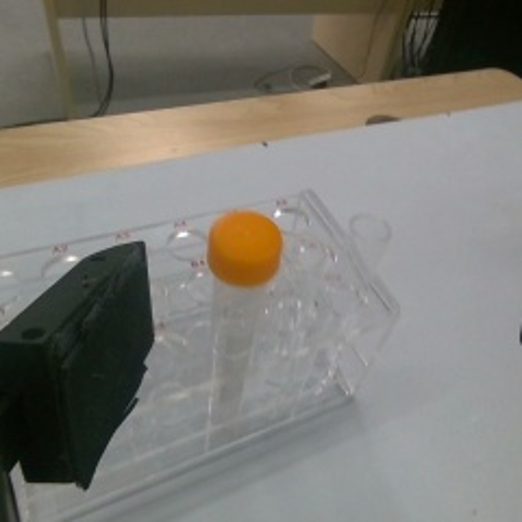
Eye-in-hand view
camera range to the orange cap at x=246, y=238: 5 inches
